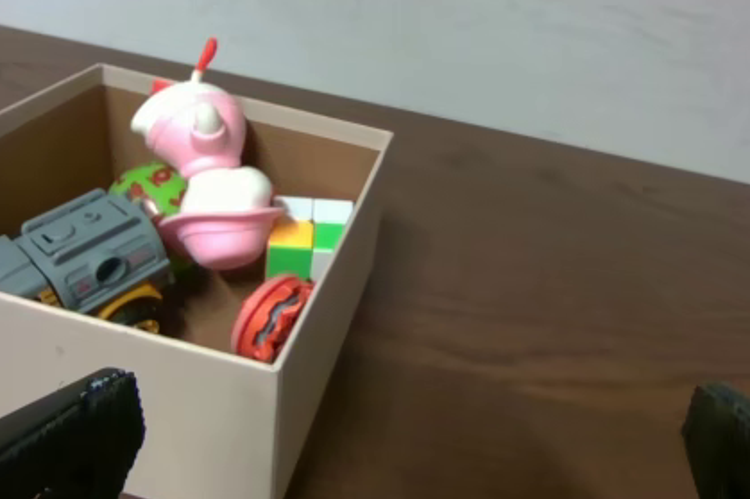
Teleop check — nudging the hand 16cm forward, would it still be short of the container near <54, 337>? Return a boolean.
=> false
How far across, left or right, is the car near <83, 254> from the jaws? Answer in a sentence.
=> I'd say 14cm to the left.
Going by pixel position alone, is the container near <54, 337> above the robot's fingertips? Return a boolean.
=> True.
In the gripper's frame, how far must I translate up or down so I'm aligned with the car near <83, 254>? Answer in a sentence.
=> Move 5cm down.
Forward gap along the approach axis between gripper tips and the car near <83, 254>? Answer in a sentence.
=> It's 14cm.
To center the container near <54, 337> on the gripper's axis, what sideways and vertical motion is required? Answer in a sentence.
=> Shift 12cm to the left and 4cm down.
